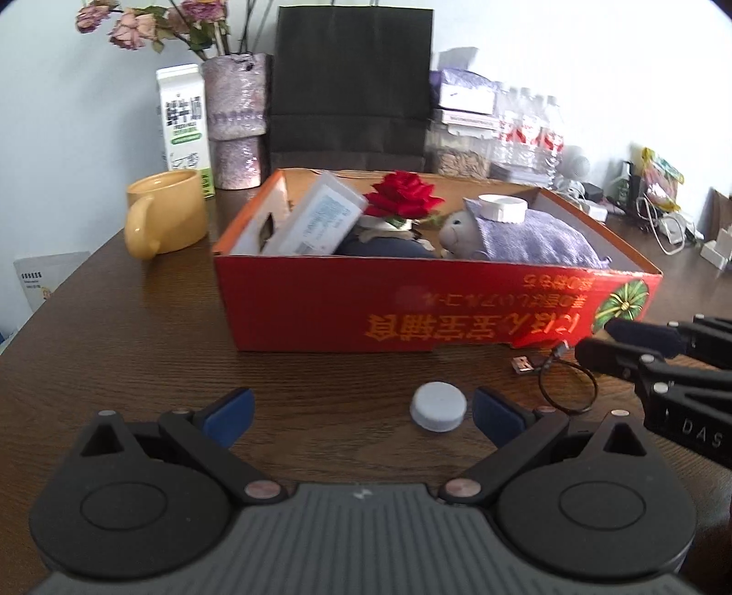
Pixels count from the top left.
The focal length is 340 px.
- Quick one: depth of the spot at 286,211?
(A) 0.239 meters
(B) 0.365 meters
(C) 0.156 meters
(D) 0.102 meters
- (B)
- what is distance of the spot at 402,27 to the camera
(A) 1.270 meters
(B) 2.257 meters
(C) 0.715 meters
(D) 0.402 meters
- (D)
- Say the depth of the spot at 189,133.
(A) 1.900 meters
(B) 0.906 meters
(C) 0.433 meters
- (C)
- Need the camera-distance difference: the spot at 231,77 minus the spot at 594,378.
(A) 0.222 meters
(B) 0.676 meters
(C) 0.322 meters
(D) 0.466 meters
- (A)
